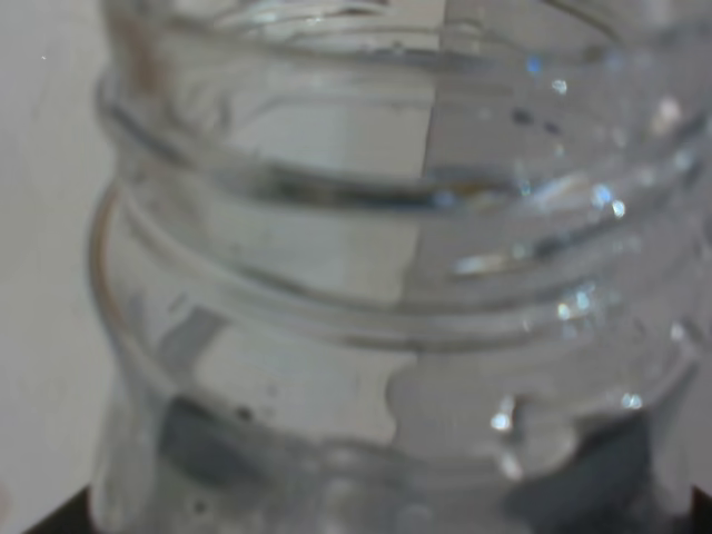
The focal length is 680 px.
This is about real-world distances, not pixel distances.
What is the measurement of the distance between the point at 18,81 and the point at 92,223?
53 mm

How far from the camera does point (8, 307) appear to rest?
0.223 metres

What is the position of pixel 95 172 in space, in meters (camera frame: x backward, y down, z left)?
(-0.241, -0.034, 0.093)

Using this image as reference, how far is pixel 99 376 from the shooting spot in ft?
0.818

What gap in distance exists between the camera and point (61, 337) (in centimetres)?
23.8

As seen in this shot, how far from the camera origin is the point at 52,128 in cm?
22.4

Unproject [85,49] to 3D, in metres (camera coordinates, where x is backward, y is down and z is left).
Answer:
(-0.229, -0.073, 0.091)

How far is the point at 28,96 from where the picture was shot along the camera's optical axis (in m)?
0.215

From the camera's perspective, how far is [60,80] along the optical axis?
0.223 metres

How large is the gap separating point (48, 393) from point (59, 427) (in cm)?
1.5

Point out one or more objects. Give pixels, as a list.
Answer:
- clear threaded plastic bottle (389, 279)

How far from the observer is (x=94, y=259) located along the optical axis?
0.241 m

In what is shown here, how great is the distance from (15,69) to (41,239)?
5.5 cm

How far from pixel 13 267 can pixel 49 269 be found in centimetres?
1.2

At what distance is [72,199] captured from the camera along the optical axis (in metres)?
0.236
